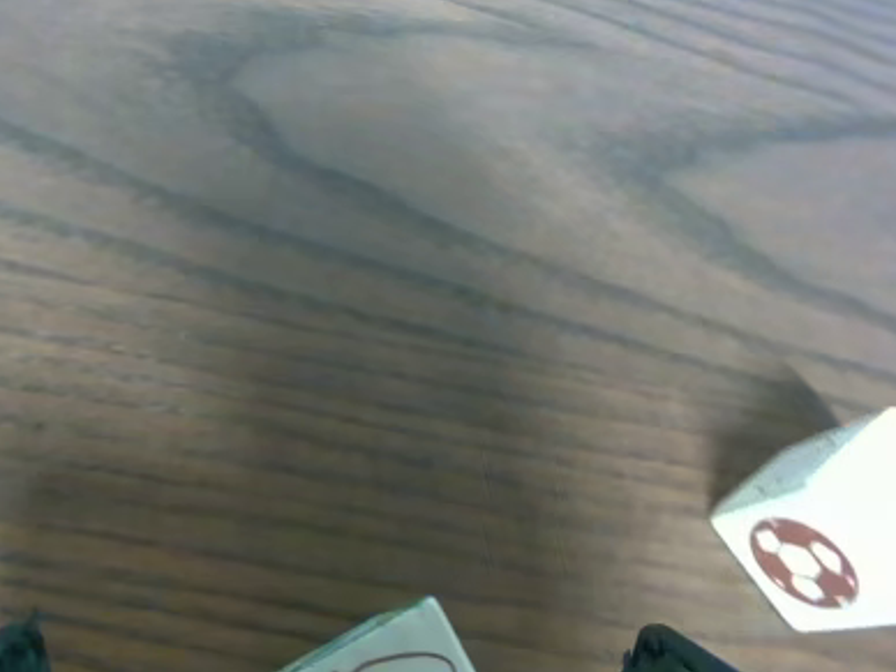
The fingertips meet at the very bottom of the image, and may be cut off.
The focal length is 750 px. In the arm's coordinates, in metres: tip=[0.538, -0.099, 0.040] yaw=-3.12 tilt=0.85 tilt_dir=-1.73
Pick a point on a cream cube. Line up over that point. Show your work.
Cream cube: at (857, 527)
Going straight down, the gripper lands at: (309, 670)
Gap right in the picture ≈ 0.101 m
Gap up in the picture ≈ 0.025 m
Picture right, in the arm's axes = (cos(yaw), sin(yaw)) = (cos(-3.12), sin(-3.12)) = (-1.000, -0.022)
Picture up, in the arm's axes = (-sin(yaw), cos(yaw)) = (0.022, -1.000)
Move = gap right × picture right + gap up × picture up = 0.101 × (-1.000, -0.022) + 0.025 × (0.022, -1.000) = (-0.100, -0.027) m
Goal = tip + move = (0.538, -0.099) + (-0.100, -0.027) = (0.438, -0.126) m
Length of the move = √((-0.100)² + (-0.027)²) = 0.104 m
Lined up before the move (within 0.02 m)? 0.104 ≥ 0.02, so no
